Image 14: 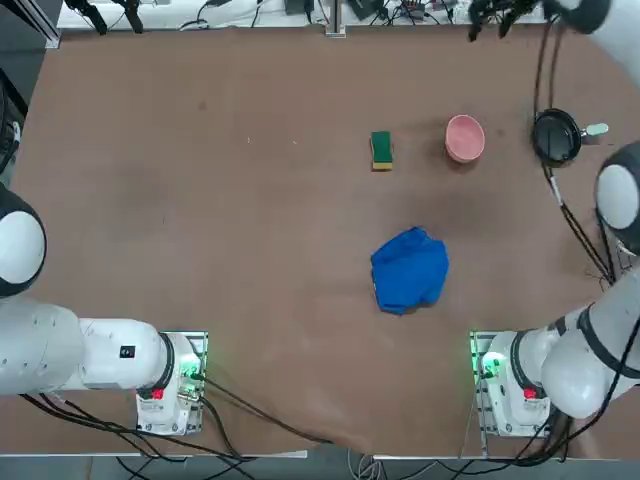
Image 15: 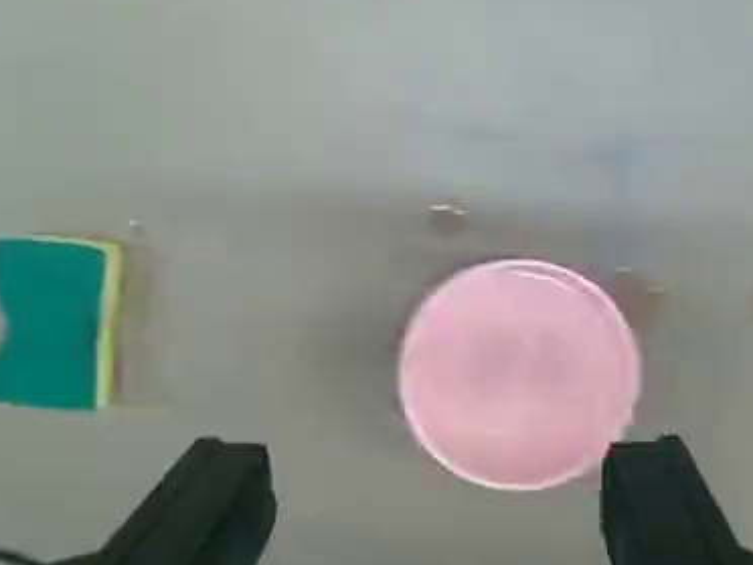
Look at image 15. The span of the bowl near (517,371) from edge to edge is 139 mm.
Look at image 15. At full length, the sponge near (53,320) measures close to 106 mm.
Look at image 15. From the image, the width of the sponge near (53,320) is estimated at 68 mm.
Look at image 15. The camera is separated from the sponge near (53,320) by 473 mm.
